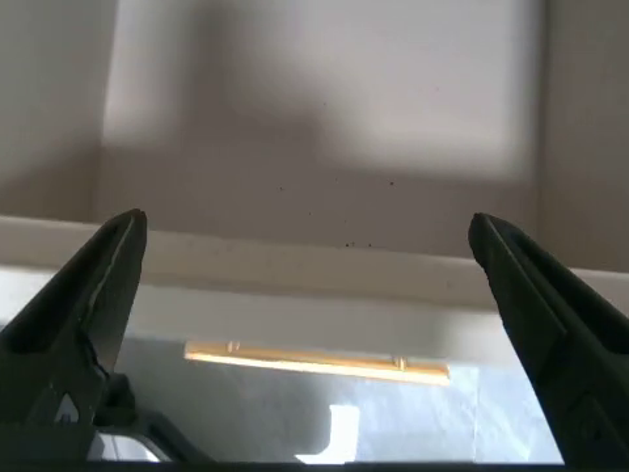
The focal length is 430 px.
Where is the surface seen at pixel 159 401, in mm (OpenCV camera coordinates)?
(-250, 267, 672)

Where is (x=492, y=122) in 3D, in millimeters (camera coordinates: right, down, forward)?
(135, -87, 341)

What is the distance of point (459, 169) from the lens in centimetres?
34.1

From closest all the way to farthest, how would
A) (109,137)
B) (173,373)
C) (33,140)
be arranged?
(33,140)
(109,137)
(173,373)

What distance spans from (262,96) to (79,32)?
0.430ft

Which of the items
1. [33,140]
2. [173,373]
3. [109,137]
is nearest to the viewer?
[33,140]

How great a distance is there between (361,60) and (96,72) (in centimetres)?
19.5

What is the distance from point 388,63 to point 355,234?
13.3 cm

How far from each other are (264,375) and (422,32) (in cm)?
55.0

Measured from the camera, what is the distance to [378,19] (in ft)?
1.09

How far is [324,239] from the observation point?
33.3 centimetres

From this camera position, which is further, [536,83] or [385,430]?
[385,430]

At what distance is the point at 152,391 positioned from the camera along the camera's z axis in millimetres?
670

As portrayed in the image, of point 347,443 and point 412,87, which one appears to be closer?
point 412,87

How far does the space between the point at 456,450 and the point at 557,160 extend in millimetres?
555

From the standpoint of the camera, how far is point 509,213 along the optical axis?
1.120ft

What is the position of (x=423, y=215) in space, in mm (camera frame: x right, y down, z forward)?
(83, -15, 338)

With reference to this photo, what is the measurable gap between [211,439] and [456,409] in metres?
0.40

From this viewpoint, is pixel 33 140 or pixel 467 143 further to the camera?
pixel 467 143

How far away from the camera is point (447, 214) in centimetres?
33.9

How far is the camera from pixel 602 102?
0.28 m

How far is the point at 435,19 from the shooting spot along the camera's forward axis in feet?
1.09

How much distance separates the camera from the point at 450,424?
702 millimetres
